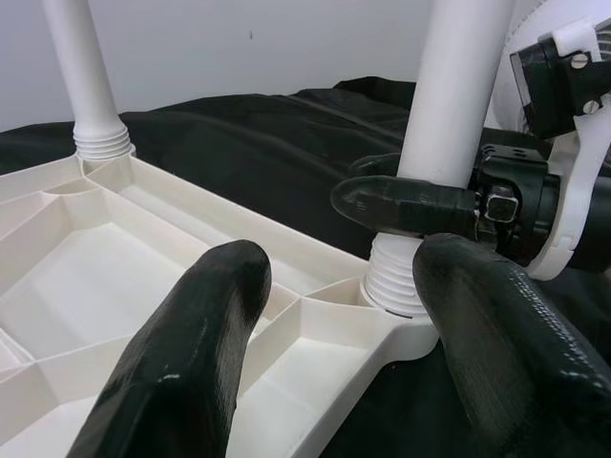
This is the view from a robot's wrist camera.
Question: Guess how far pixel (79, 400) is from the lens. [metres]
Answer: 0.189 metres or so.

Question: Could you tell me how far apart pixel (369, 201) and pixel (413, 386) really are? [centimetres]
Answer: approx 11.0 centimetres

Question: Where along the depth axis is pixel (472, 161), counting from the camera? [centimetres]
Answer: That's 18.2 centimetres.

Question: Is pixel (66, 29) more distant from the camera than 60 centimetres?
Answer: no

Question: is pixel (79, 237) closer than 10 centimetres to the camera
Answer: no

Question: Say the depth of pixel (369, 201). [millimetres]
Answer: That's 187 millimetres.

